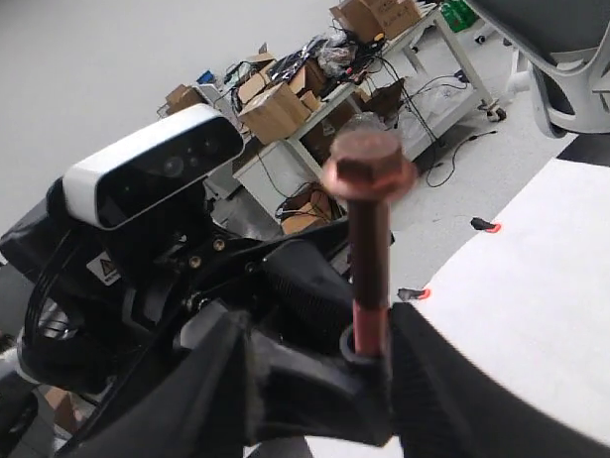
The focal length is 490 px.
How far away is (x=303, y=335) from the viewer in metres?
0.194

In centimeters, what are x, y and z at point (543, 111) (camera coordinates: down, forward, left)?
(-34.7, 142.8, -70.2)

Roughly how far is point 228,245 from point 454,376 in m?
0.170

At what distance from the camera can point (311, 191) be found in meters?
2.584

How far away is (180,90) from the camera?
12.436 ft

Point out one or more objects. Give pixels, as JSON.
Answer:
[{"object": "bolt", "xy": [369, 246]}]

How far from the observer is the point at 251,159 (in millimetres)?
2748

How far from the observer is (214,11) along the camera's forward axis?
3.937 meters

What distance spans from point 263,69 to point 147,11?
5.574 ft

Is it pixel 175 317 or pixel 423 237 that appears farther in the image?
pixel 423 237

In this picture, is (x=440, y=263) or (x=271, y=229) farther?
(x=271, y=229)

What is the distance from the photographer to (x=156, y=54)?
3915 mm

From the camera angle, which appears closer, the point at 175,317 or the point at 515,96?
the point at 175,317

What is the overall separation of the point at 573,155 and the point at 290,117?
1590 millimetres

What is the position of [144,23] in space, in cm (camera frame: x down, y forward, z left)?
(-163.1, 383.8, 127.2)

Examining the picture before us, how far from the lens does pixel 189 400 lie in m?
0.084

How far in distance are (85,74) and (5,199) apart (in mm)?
1126

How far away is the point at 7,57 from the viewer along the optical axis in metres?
3.615
